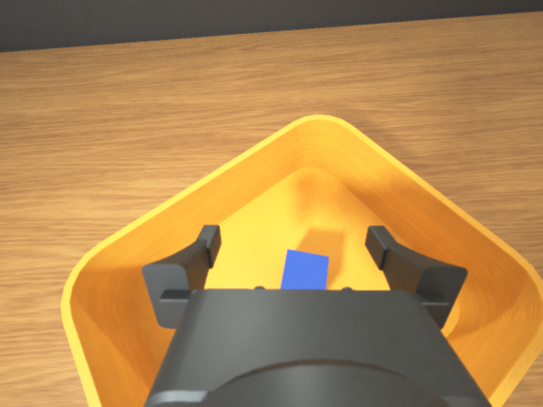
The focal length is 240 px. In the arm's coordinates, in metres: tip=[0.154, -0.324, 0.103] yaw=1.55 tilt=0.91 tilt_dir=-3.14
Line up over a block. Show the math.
Block: pixel (305, 270)
Going straight down, the gripper lands at: (290, 261)
Gap right in the picture ≈ 0.012 m
Gap up in the picture ≈ -0.009 m
Picture right, in the arm's axes = (cos(yaw), sin(yaw)) = (cos(1.55), sin(1.55)) = (0.021, 1.000)
Picture up, in the arm's axes = (-sin(yaw), cos(yaw)) = (-1.000, 0.021)
Move = gap right × picture right + gap up × picture up = 0.012 × (0.021, 1.000) + (-0.009) × (-1.000, 0.021) = (0.009, 0.012) m
New position = tip + move = (0.154, -0.324) + (0.009, 0.012) = (0.163, -0.312) m
Length of the move = √(0.009² + 0.012²) = 0.015 m
Already lined up (within 0.02 m)? 0.015 < 0.02, so yes
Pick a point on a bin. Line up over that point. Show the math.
Bin: pixel (306, 210)
Going straight down, the gripper lands at: (290, 261)
Gap right in the picture ≈ 0.023 m
Gap up in the picture ≈ 0.076 m
Picture right, in the arm's axes = (cos(yaw), sin(yaw)) = (cos(1.55), sin(1.55)) = (0.021, 1.000)
Picture up, in the arm's axes = (-sin(yaw), cos(yaw)) = (-1.000, 0.021)
Move = gap right × picture right + gap up × picture up = 0.023 × (0.021, 1.000) + 0.076 × (-1.000, 0.021) = (-0.076, 0.025) m
New position = tip + move = (0.154, -0.324) + (-0.076, 0.025) = (0.078, -0.299) m
Length of the move = √((-0.076)² + 0.025²) = 0.080 m
Already lined up (within 0.02 m)? 0.080 ≥ 0.02, so no
